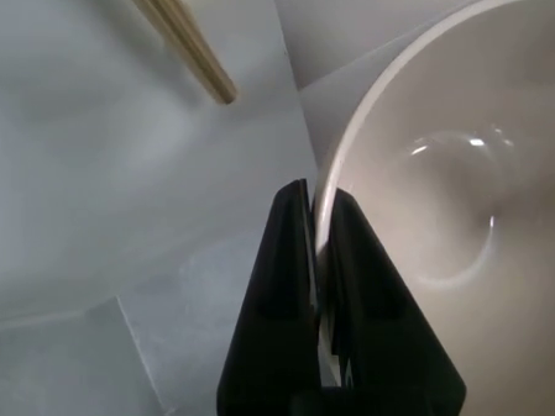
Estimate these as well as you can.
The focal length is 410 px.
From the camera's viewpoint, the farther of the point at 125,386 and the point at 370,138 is the point at 125,386.
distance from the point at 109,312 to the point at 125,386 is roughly 0.123 m
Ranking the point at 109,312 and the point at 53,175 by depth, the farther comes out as the point at 109,312.
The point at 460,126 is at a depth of 0.154 m.
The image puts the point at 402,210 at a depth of 0.159 m.
